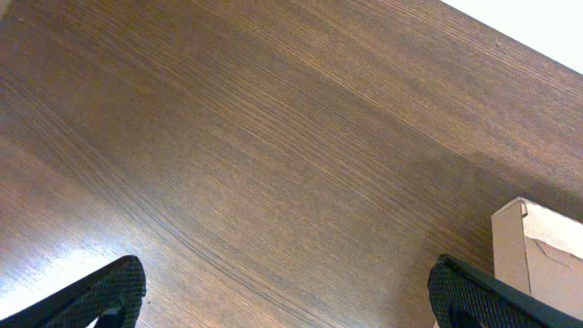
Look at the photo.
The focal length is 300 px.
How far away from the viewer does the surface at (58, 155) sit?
381 mm.
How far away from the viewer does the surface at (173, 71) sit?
374 mm.
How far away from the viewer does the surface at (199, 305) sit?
361 mm.
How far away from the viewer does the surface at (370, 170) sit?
353 mm.
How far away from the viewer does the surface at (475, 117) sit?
347 mm.
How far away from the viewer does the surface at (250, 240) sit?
359 mm.
